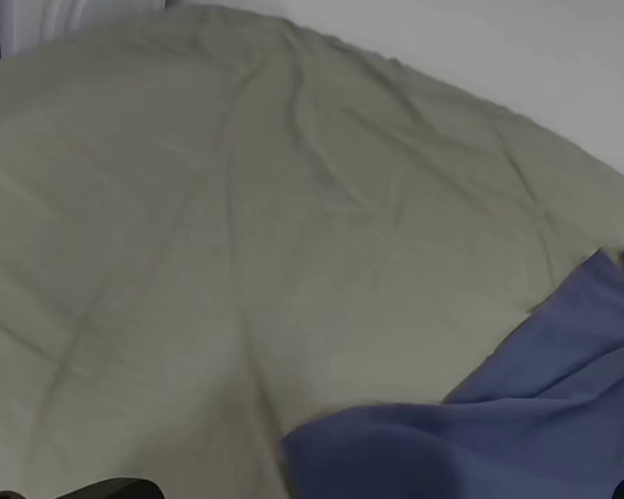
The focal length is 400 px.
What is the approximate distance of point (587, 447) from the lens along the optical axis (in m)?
0.209

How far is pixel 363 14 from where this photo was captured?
1.009 metres

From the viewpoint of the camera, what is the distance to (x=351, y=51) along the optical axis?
874mm

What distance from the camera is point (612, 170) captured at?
0.865 meters

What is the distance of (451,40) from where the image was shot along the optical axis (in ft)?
3.179

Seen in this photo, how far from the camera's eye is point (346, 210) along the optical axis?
0.354 m

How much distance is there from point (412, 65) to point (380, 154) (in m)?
0.750

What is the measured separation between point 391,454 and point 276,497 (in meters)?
0.066

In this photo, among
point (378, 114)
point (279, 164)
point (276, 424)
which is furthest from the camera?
point (378, 114)

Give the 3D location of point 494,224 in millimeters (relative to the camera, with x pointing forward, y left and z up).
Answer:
(402, -199, 31)

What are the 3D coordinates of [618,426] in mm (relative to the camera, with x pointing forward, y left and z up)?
(225, -239, -139)

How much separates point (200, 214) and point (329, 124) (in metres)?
0.243

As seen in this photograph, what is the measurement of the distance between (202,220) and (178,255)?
0.042 metres

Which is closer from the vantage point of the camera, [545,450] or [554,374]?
[545,450]

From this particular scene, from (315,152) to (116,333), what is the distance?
278mm

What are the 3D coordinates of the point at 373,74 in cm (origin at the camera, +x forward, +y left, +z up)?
(74.4, -11.0, 35.4)

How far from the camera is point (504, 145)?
2.111 ft

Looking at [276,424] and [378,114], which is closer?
[276,424]

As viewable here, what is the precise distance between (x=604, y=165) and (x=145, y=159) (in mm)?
1096

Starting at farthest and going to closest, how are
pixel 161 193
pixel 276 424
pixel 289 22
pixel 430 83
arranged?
1. pixel 289 22
2. pixel 430 83
3. pixel 161 193
4. pixel 276 424

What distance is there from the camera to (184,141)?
0.385m

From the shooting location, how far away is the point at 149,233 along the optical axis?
0.286 m

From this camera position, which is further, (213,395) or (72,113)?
(72,113)
